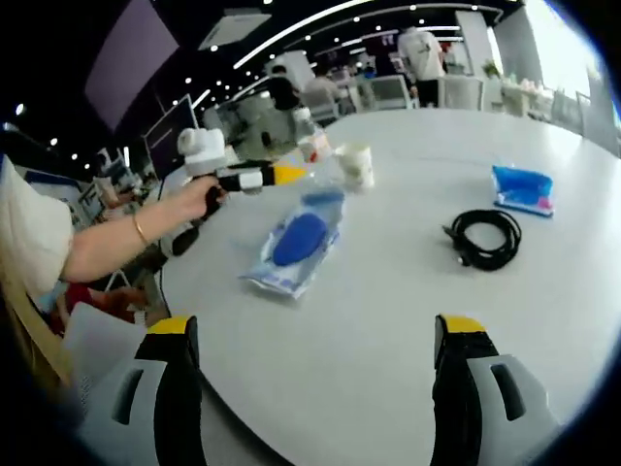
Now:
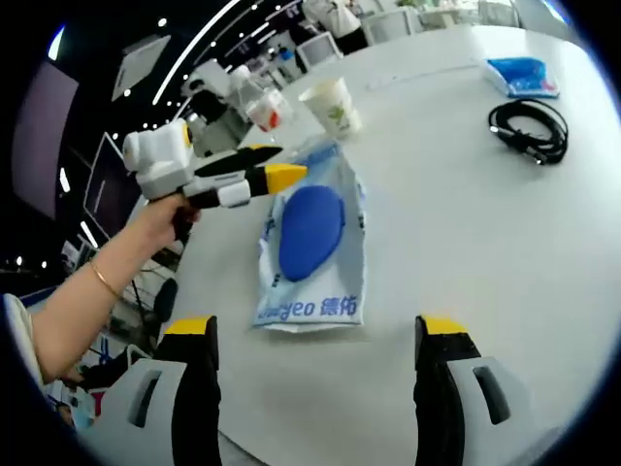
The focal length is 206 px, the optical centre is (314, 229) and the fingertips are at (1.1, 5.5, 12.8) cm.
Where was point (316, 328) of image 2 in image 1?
[274, 290]
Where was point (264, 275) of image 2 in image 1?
[262, 253]
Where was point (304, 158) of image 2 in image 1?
[318, 193]
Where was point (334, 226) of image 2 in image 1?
[311, 244]
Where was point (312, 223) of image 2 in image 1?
[301, 237]
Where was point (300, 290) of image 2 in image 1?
[276, 270]
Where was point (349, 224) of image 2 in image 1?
[320, 247]
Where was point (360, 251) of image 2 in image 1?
[315, 264]
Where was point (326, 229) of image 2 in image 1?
[306, 244]
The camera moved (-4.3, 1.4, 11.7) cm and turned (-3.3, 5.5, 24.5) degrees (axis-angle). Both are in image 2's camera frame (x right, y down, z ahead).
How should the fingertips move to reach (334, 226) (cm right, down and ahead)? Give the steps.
In image 1: (311, 244)
Lens distortion: small
Corrected for the turn = (311, 244) rotated by (3.3, -5.5, -24.5) degrees = (296, 237)
Disparity in x = 296 - 334 = -38 px
Pixels from centre = 296 - 314 = -18 px
Depth = (focal length * move right - pixels from centre * move ahead) / disparity = (206 * (-4.3) - (-18) * 11.7) / (-38) = (-885.8 - (-210.6)) / (-38) = -675.2 / (-38) = 17.8 cm
Right of the camera = (x - centre x) * depth / focal length = (334 - 314) * 17.8 / 206 = 1.7 cm
Down from the camera = (y - centre y) * depth / focal length = (226 - 229) * 17.8 / 206 = -0.3 cm
From the fingertips = (right, down, depth) - fingertips = (1.7, -0.3, 17.8) - (1.1, 5.5, 12.8) = (0.6, -5.8, 5.0) cm
Is that point where the fingertips would close? no
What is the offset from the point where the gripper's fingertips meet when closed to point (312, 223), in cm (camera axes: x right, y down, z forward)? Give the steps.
In image 1: (301, 237)
Lens distortion: small
Corrected for the turn = (301, 237) rotated by (3.3, -5.5, -24.5) degrees = (284, 234)
Disparity in x = 284 - 312 = -28 px
Pixels from centre = 284 - 314 = -30 px
Depth = (focal length * move right - pixels from centre * move ahead) / disparity = (206 * (-4.3) - (-30) * 11.7) / (-28) = (-885.8 - (-351)) / (-28) = -534.8 / (-28) = 19.1 cm
Right of the camera = (x - centre x) * depth / focal length = (312 - 314) * 19.1 / 206 = -0.2 cm
Down from the camera = (y - centre y) * depth / focal length = (223 - 229) * 19.1 / 206 = -0.6 cm
From the fingertips = (right, down, depth) - fingertips = (-0.2, -0.6, 19.1) - (1.1, 5.5, 12.8) = (-1.3, -6.1, 6.3) cm
Is that point where the fingertips would close? no
